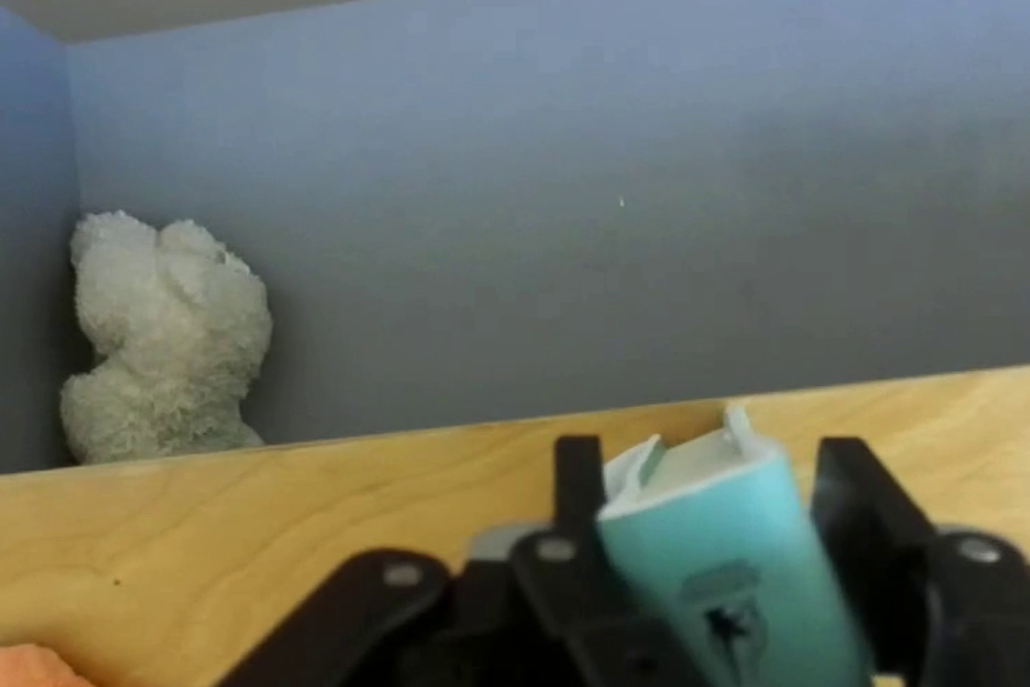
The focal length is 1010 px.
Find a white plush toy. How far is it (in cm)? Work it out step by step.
Pixel: (168, 294)
Edge pixels: (86, 336), (267, 347)
Size in the image = sqrt((267 - 86)**2 + (347 - 336)**2) = 181 px
Actual size ~ 8.2 cm
Depth = focal length * actual size / size in the image = 1010 * 8.2 / 181 = 45.8 cm
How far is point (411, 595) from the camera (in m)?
0.114
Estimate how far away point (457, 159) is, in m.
0.517
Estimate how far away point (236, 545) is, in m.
0.290
